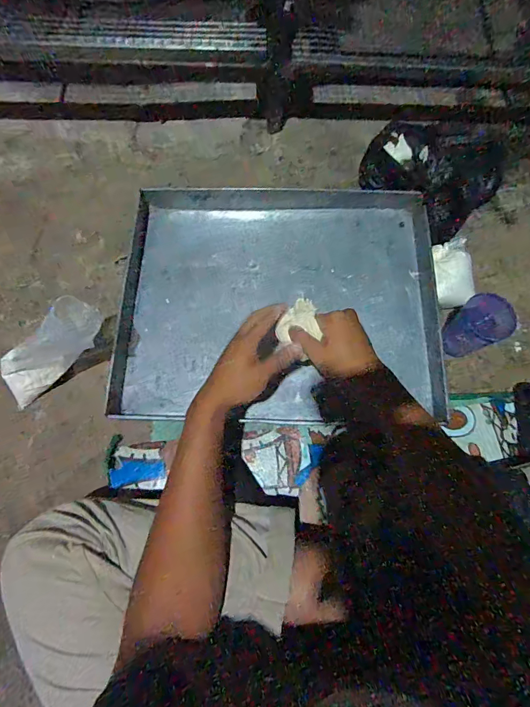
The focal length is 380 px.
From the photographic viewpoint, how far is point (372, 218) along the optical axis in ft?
2.337

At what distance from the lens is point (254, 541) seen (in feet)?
1.466

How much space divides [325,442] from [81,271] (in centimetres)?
54.1

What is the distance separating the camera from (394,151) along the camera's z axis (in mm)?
717

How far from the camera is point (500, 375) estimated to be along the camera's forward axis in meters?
0.638

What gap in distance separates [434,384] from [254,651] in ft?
1.463

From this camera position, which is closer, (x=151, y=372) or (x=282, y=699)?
(x=282, y=699)

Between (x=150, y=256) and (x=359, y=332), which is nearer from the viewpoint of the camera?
(x=359, y=332)

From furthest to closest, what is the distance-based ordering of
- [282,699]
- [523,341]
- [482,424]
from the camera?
[523,341] > [482,424] > [282,699]

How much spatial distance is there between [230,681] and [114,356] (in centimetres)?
44.1

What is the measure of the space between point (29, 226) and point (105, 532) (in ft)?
2.003

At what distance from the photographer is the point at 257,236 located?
27.92 inches

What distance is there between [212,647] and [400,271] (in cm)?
61.4

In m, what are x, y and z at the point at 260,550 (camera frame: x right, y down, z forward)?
(-0.005, 0.229, 0.442)

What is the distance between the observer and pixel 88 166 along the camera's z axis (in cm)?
78.5

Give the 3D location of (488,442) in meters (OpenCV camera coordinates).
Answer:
(0.352, 0.140, 0.597)

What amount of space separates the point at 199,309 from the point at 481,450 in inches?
20.32

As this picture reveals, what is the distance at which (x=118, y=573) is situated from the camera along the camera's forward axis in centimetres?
40.8

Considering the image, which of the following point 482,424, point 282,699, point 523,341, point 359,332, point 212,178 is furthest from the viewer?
point 212,178

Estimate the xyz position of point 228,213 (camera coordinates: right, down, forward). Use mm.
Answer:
(-69, -267, 727)

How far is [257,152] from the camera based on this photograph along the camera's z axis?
79.3 centimetres

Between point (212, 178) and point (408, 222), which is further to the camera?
point (212, 178)

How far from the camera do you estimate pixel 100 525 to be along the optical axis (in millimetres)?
430
